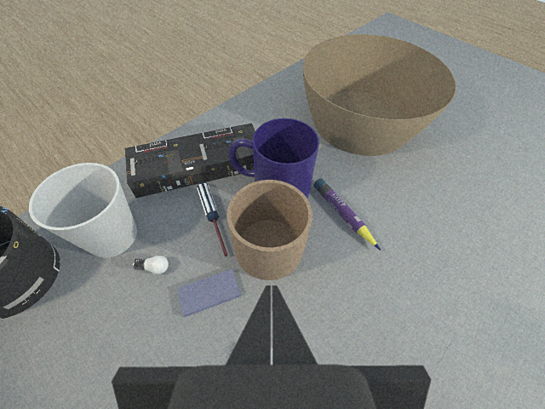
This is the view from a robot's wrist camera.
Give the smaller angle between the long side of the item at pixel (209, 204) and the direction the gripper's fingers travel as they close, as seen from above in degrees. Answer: 68
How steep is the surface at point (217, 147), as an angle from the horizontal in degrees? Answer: 0
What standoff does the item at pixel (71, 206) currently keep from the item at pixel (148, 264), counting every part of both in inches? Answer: 1
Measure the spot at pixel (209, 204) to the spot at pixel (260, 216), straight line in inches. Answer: 3
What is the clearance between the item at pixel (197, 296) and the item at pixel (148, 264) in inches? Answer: 1
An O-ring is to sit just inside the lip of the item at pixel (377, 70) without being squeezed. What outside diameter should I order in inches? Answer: 9
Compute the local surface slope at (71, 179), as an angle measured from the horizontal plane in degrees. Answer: 81
